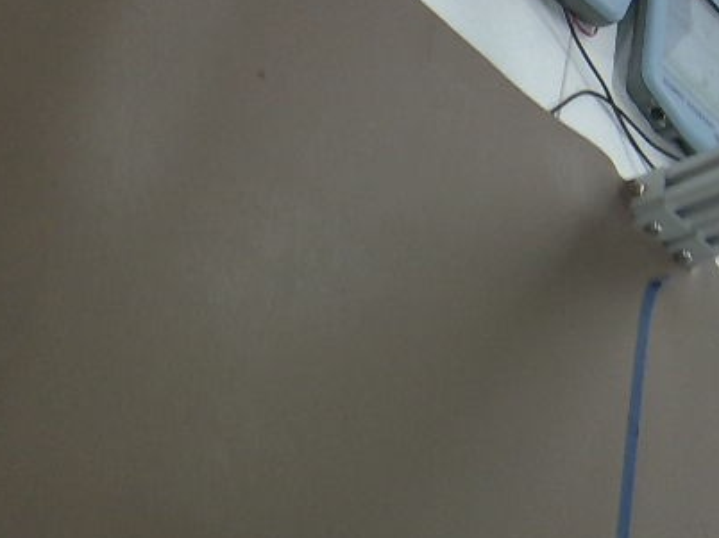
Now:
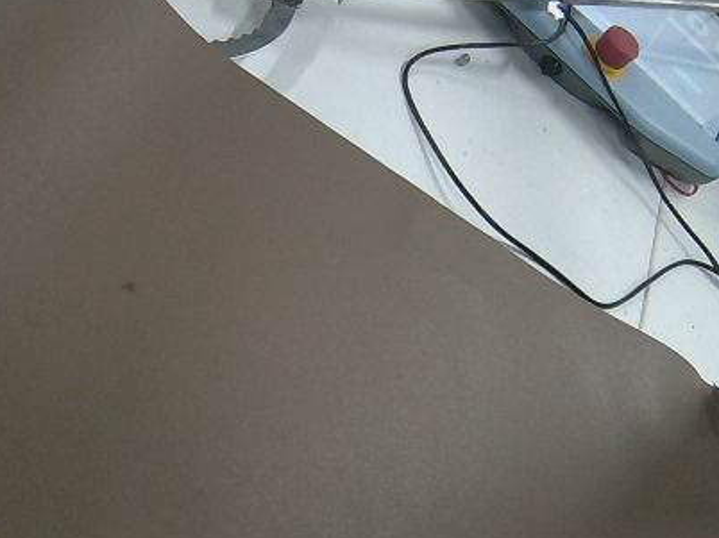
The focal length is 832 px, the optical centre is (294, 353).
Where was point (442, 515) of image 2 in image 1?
[464, 251]
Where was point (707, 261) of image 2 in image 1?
[602, 93]
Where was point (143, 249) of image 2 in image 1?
[269, 47]
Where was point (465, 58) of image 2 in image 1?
out of view
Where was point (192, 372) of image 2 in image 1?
[310, 140]
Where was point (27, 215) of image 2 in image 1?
[194, 15]
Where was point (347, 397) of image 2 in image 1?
[404, 166]
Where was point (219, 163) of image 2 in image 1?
out of view
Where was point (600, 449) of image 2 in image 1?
[555, 215]
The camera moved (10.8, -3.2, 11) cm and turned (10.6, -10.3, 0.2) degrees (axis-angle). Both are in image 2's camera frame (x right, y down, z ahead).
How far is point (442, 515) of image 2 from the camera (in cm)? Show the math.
Match in image 1: (464, 251)
Lens distortion: small
With the camera's turn undone = (464, 251) rotated by (-10.6, 10.3, -0.2) degrees = (626, 404)
Parallax in x = 626 − 442 = 184 px
Pixels from centre = 626 − 294 = 332 px
Depth = (focal length × move right − pixels from centre × move ahead) ÷ parallax = (832 × 10.8 − 332 × 11) ÷ 184 = (8985.6 − 3652) ÷ 184 = 5333.6 ÷ 184 = 29.0 cm
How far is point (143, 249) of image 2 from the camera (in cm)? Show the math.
Match in image 1: (269, 47)
Lens distortion: small
With the camera's turn undone = (269, 47) rotated by (-10.6, 10.3, -0.2) degrees = (417, 210)
Parallax in x = 417 − 143 = 274 px
Pixels from centre = 417 − 294 = 123 px
Depth = (focal length × move right − pixels from centre × move ahead) ÷ parallax = (832 × 10.8 − 123 × 11) ÷ 274 = (8985.6 − 1353) ÷ 274 = 7632.6 ÷ 274 = 27.9 cm
